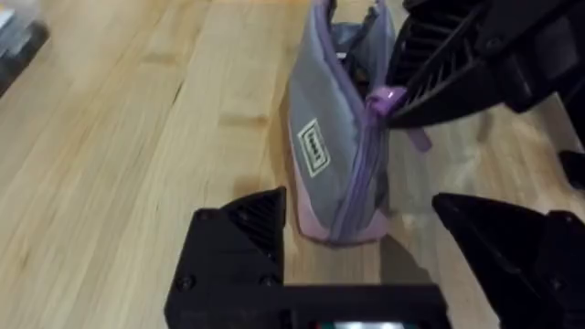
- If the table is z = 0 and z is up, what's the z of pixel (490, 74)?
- Its height is 17.5cm.
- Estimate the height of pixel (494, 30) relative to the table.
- It's 18.6cm up.
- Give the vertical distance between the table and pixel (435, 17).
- Its height is 15.6cm.
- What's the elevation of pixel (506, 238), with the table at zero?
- Its height is 14.8cm.
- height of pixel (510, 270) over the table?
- It's 15.3cm up.
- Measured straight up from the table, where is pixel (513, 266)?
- Its height is 15.4cm.
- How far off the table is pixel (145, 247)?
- Its height is 0.0cm.
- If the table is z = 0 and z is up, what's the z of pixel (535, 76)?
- Its height is 18.0cm.
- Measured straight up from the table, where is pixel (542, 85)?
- Its height is 17.9cm.
